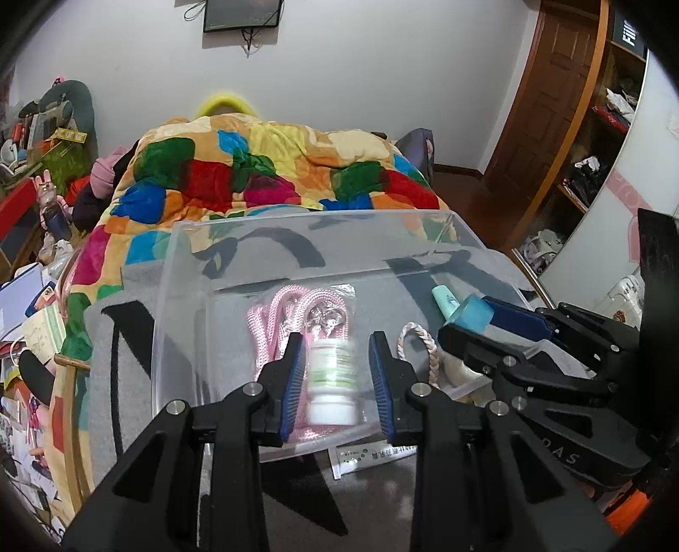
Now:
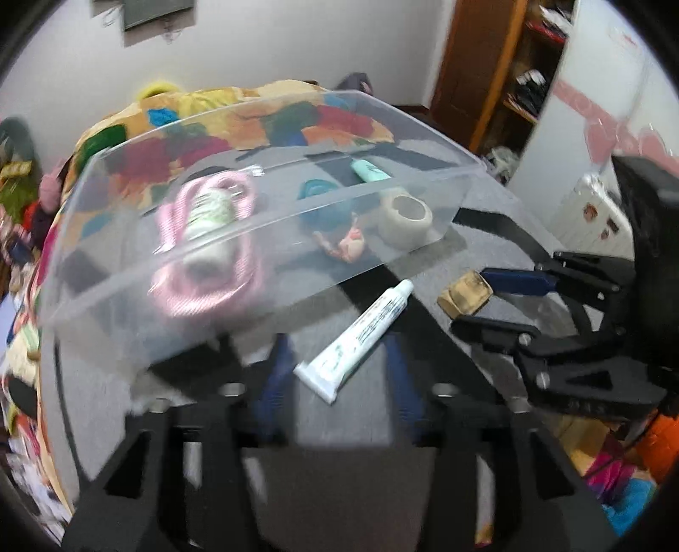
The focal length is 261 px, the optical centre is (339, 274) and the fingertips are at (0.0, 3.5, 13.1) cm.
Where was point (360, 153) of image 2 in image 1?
[437, 268]
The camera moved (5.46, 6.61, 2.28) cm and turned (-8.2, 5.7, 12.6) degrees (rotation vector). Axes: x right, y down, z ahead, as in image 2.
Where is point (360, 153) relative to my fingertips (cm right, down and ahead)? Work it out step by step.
Match in image 1: (437, 268)
Lens distortion: too large to triangulate
Depth by eye ≈ 26.2 cm
Right of the camera ≈ 2.2 cm
Down from the camera ≈ -13.1 cm
Offset = (right, down, depth) − fingertips = (2.2, -13.1, 26.2) − (0.0, 3.5, 13.1) = (2.2, -16.6, 13.1) cm
Would closing now pinch that exact spot? no
